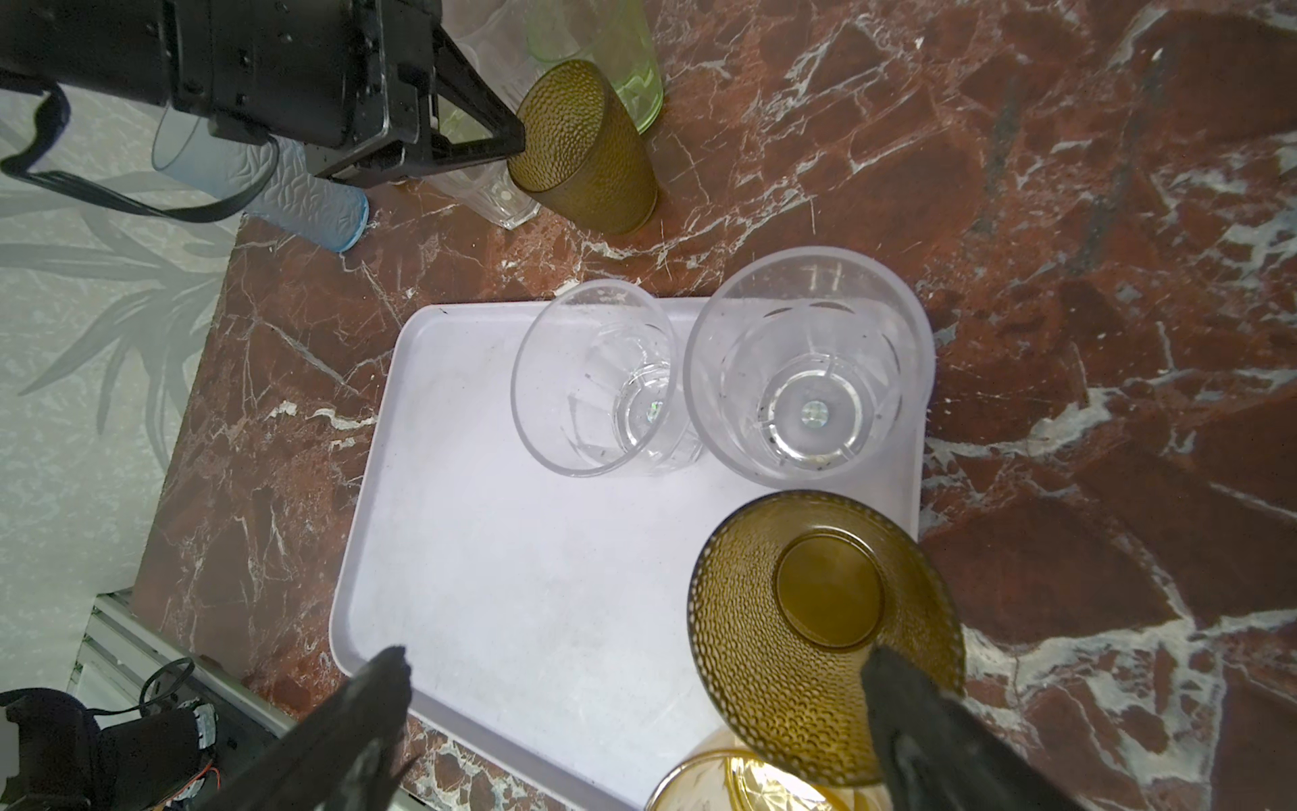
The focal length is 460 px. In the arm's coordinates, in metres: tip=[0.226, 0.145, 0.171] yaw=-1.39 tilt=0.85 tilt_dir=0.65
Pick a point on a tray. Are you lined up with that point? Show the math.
Tray: at (515, 570)
Where the gripper would land if it went straight down: (753, 602)
Offset right in the image ≈ -0.164 m
Offset up in the image ≈ 0.008 m
Image right, in the arm's axes = (cos(yaw), sin(yaw)) = (cos(-1.39), sin(-1.39)) = (0.180, -0.984)
Image up, in the arm's axes = (-sin(yaw), cos(yaw)) = (0.984, 0.180)
Move = offset right × image right + offset up × image up = -0.164 × (0.180, -0.984) + 0.008 × (0.984, 0.180) = (-0.022, 0.163) m
New position = tip + move = (0.226, 0.145) + (-0.022, 0.163) = (0.204, 0.308) m
Length of the move = √((-0.022)² + 0.163²) = 0.164 m
Lined up (within 0.02 m)? 0.164 ≥ 0.02, so no
